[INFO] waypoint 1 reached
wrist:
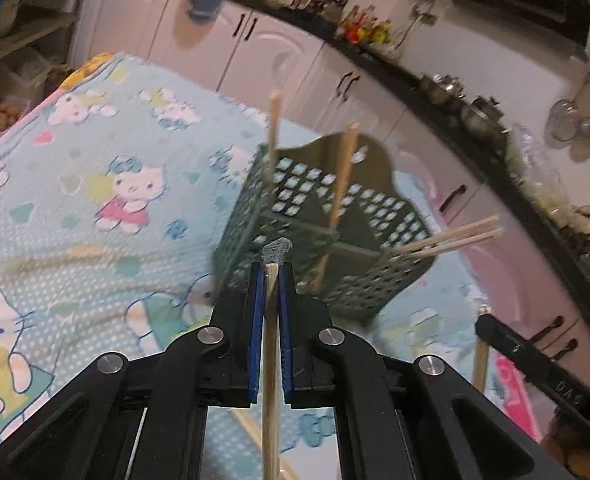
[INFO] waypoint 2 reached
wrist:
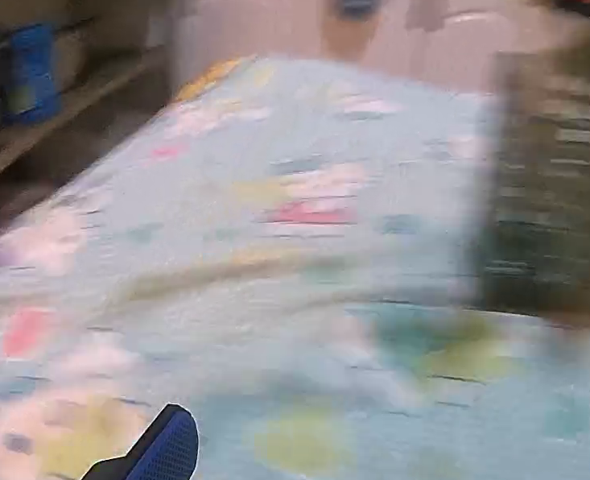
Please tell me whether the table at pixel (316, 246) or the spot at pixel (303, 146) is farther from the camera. spot at pixel (303, 146)
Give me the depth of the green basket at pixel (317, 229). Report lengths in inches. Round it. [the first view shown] 9
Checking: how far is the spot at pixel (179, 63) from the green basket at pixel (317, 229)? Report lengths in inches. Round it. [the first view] 60
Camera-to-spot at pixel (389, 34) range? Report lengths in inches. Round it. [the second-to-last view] 67
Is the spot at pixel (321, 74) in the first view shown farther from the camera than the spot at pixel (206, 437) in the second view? Yes
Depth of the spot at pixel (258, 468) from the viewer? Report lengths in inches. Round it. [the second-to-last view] 7
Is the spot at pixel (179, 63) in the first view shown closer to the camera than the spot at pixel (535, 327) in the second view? No
